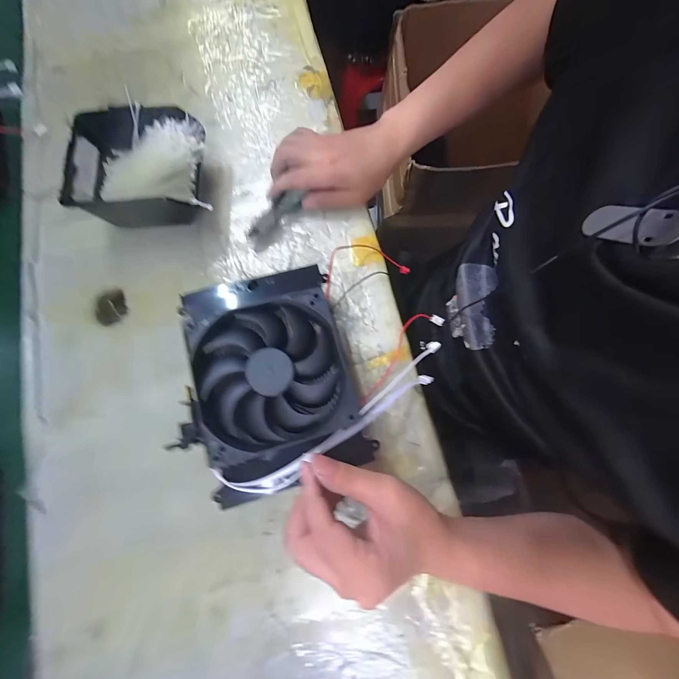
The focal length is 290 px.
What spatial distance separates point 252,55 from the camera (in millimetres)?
407

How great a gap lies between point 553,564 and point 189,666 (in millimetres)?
336

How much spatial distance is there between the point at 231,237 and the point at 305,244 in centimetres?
9.0

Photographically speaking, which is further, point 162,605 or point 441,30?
point 441,30

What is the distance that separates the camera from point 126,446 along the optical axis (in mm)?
307

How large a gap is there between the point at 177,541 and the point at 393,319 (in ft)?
1.037

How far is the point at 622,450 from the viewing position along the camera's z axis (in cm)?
17.6

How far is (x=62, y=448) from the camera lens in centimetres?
30.5

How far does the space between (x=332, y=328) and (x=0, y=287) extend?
1.458 ft

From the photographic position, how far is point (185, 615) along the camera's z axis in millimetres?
272

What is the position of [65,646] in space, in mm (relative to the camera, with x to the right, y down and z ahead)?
(-256, 287, 272)

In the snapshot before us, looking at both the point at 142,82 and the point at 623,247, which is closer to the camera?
the point at 623,247

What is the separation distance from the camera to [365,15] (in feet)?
2.357

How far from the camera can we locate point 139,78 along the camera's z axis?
414 mm

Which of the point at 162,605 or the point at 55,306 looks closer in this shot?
the point at 162,605

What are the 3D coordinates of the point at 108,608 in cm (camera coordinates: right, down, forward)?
(-22.0, 25.6, 27.7)

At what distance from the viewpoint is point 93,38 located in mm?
415

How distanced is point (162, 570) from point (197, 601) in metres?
0.045

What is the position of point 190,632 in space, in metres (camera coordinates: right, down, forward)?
(-0.138, 0.271, 0.270)

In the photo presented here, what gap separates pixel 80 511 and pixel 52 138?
0.463 m

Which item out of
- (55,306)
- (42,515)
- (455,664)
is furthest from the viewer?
(55,306)

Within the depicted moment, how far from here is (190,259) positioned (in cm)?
34.9

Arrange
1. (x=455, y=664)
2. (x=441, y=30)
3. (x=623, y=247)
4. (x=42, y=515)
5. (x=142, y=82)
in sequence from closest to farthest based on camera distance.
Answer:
(x=623, y=247) < (x=455, y=664) < (x=42, y=515) < (x=142, y=82) < (x=441, y=30)
